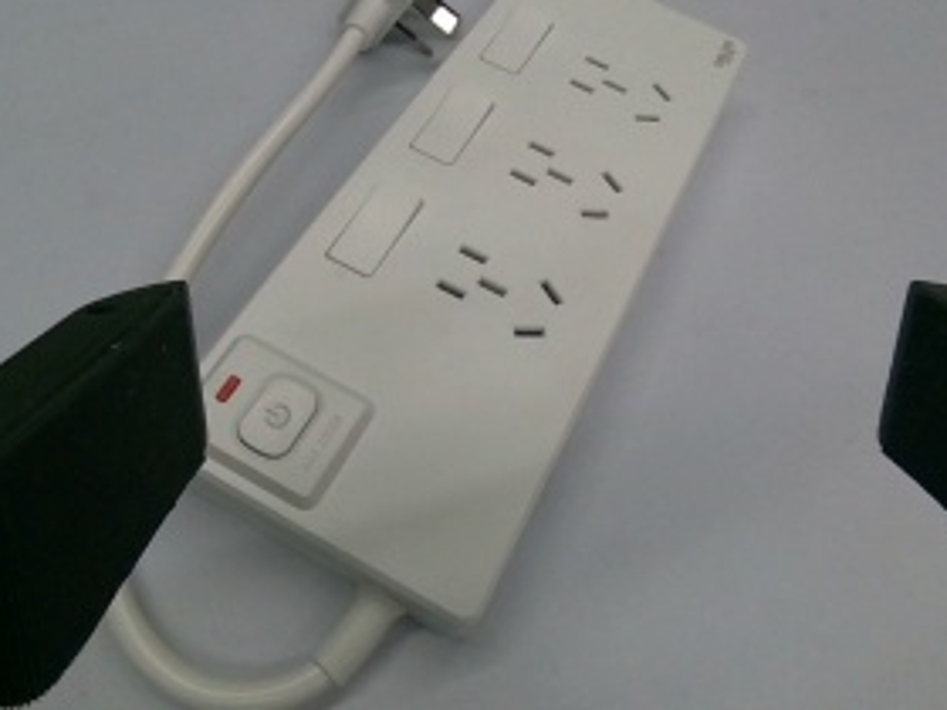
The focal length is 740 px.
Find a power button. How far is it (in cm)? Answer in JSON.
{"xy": [282, 417], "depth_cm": 16.7}
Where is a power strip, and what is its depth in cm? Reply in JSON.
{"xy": [505, 268], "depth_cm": 19.7}
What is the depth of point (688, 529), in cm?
19.4
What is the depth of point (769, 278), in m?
0.238
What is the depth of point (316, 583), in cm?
17.6
